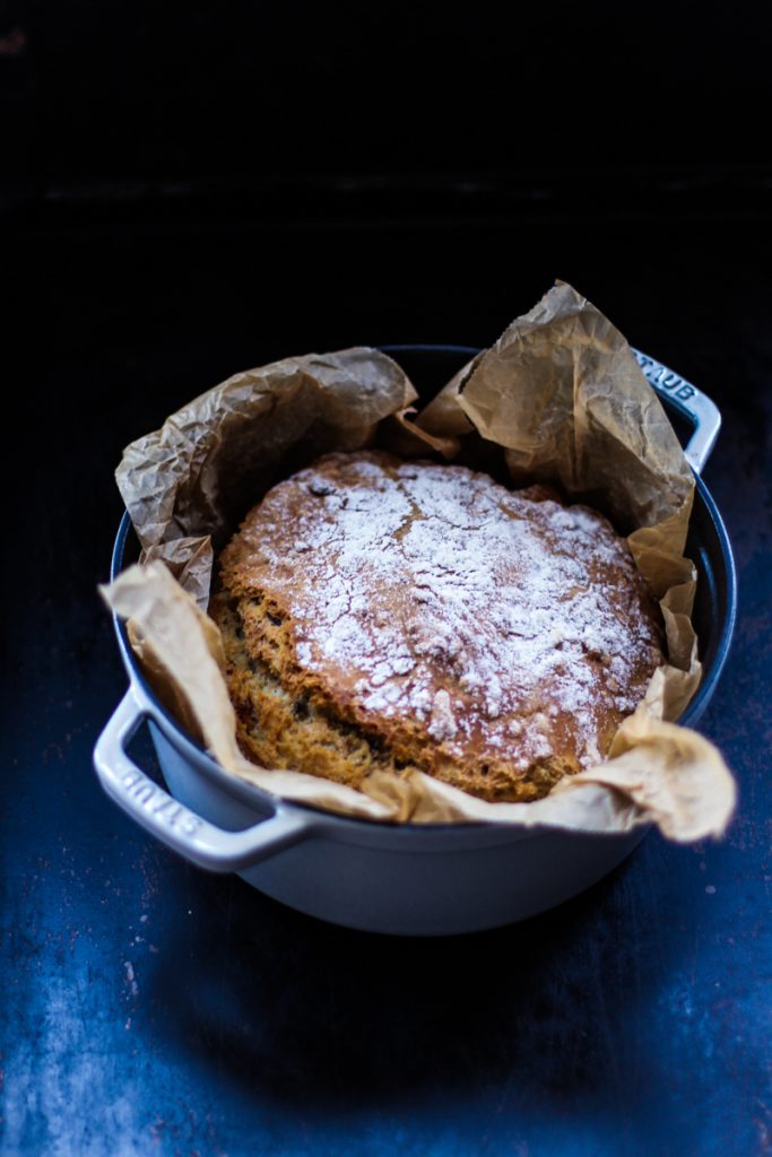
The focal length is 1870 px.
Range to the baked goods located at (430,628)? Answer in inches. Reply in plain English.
The baked goods located at (430,628) has a depth from the camera of 30.1 inches.
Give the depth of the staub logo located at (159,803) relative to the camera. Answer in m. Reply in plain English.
From the viewpoint of this photo, the staub logo located at (159,803) is 0.702 meters away.
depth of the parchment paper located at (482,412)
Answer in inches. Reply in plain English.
The z-distance from the camera to the parchment paper located at (482,412) is 33.5 inches.
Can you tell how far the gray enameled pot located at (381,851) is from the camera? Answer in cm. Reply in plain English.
The distance between the lens and the gray enameled pot located at (381,851) is 70.8 centimeters.
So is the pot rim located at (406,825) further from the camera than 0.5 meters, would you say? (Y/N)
Y
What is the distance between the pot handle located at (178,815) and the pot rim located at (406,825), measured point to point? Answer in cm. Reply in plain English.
The straight-line distance between the pot handle located at (178,815) and the pot rim located at (406,825) is 8.7 centimeters.
